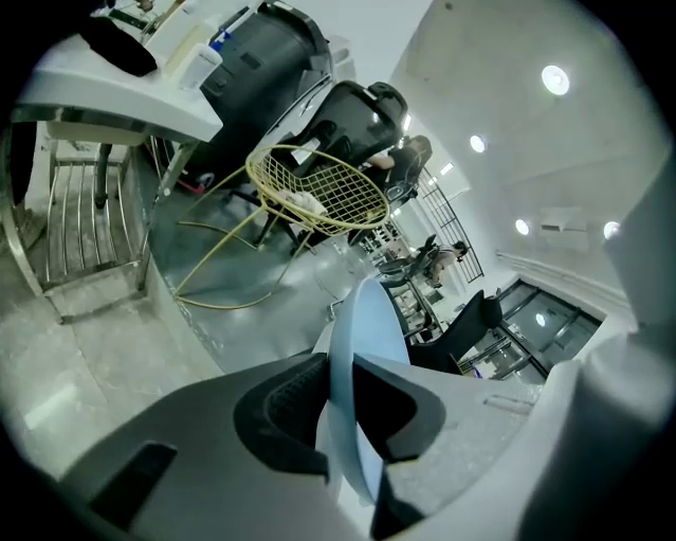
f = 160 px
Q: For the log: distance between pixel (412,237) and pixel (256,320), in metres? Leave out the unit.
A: 5.55
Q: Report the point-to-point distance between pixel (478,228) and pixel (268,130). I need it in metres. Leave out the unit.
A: 6.56
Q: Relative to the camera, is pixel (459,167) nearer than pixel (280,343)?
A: No.
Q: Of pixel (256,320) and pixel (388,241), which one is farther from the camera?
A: pixel (388,241)
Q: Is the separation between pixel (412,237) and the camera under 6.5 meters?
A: Yes.
